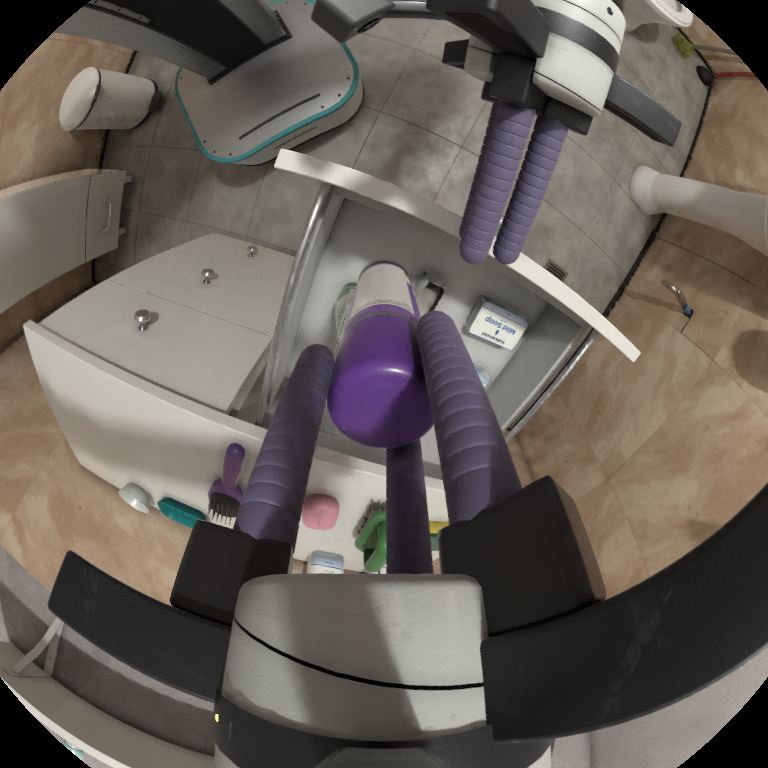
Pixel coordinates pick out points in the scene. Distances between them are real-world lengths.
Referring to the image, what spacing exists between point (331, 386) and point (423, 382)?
0.113ft

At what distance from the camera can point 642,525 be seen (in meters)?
0.620

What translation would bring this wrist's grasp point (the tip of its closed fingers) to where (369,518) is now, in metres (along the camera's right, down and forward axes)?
(-0.021, 0.203, 0.249)

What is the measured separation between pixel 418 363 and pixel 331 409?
3.8 centimetres

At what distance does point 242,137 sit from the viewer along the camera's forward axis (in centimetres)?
52.2

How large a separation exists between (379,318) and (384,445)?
5.6 cm

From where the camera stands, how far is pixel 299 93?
46.0 centimetres

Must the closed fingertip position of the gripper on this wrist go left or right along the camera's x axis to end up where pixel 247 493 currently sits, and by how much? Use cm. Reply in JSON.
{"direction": "left", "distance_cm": 3.6}

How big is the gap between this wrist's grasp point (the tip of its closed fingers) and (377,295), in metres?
0.043

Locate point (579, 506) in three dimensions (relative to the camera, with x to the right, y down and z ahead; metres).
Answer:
(0.789, 0.494, 0.919)

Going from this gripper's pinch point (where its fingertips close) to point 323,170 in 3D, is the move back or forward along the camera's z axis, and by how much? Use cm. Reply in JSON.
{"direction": "forward", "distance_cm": 4.4}

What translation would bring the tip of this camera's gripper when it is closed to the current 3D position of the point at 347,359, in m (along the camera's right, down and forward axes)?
(-0.014, 0.000, -0.030)

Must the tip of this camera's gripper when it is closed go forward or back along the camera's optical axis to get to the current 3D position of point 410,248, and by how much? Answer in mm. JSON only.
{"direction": "forward", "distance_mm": 256}

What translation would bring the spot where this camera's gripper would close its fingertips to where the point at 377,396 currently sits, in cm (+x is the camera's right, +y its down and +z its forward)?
(-0.3, 1.4, -3.3)

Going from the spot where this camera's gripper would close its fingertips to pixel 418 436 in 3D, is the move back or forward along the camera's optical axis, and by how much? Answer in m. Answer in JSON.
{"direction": "back", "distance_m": 0.020}

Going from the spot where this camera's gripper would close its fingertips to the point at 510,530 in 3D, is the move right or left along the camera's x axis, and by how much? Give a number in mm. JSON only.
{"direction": "right", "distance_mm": 20}

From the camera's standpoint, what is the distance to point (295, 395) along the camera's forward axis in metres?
0.098

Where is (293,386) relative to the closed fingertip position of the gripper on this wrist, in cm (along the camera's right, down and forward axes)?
(-3.3, 1.0, -3.9)

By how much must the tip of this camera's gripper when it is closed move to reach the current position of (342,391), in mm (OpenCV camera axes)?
(-16, 12, -34)

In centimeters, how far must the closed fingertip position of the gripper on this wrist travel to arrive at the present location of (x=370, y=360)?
3.8
